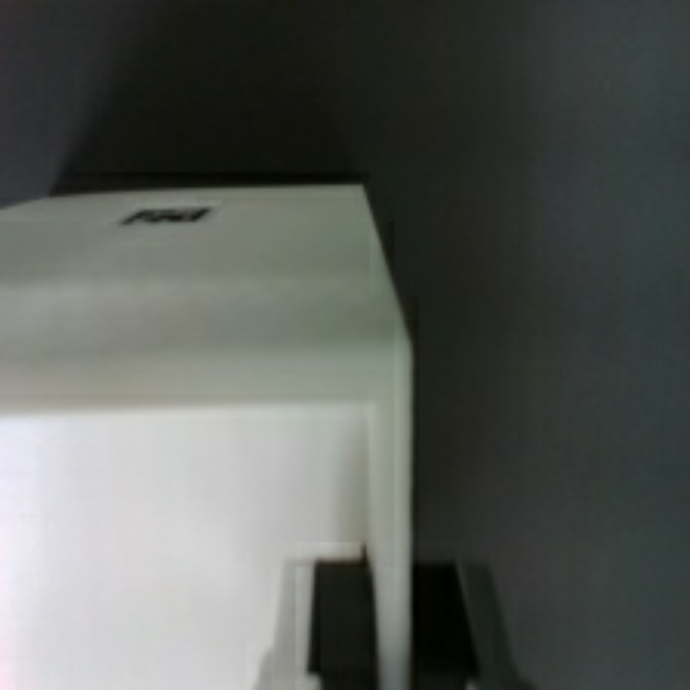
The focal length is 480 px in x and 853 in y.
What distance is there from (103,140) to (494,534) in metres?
0.171

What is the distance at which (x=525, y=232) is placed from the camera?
7.17 inches

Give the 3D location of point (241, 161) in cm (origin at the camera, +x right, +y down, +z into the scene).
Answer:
(-3.9, -3.6, 17.5)

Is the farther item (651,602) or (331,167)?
(651,602)

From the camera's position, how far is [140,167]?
175mm

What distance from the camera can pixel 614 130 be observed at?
178 mm

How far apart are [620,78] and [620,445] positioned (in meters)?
0.080

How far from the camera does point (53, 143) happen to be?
172mm

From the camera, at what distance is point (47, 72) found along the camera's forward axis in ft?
0.556

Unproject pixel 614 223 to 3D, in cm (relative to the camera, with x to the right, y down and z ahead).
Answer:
(9.9, -2.4, 18.3)

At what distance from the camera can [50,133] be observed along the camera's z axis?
17.2 cm

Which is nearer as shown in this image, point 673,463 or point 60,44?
point 60,44

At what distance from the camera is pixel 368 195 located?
0.178 meters

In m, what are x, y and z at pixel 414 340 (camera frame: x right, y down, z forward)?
(0.025, 0.000, 0.186)

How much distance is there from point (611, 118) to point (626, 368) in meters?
0.055

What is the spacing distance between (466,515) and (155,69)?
0.151 metres

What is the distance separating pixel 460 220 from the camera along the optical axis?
18.1 centimetres

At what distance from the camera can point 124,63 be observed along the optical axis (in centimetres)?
17.0

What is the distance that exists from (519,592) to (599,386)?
0.188ft

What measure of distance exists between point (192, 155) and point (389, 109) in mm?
71
